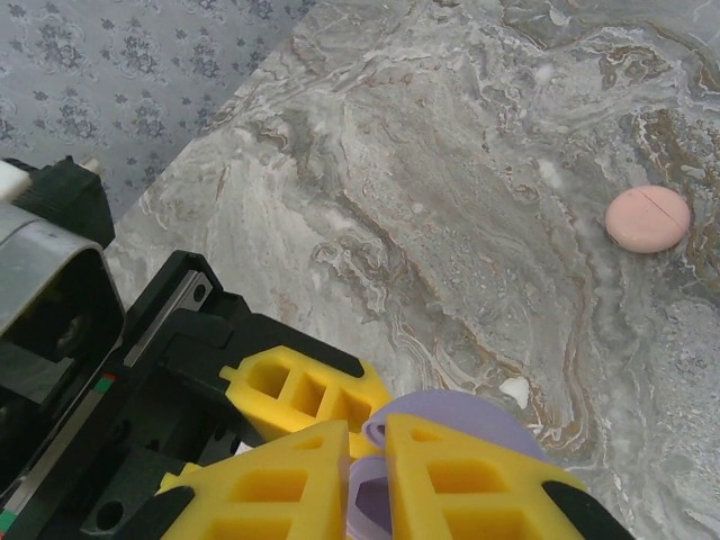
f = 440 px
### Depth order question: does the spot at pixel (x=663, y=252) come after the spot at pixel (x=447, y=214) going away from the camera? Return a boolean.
false

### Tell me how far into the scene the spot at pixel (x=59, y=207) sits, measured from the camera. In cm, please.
8

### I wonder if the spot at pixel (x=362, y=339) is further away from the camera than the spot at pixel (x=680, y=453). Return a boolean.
true

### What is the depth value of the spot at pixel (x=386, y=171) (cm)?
43

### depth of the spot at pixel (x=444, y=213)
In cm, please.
39

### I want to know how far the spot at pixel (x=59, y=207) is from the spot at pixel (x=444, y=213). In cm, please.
34

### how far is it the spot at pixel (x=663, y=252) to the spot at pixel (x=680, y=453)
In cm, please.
13

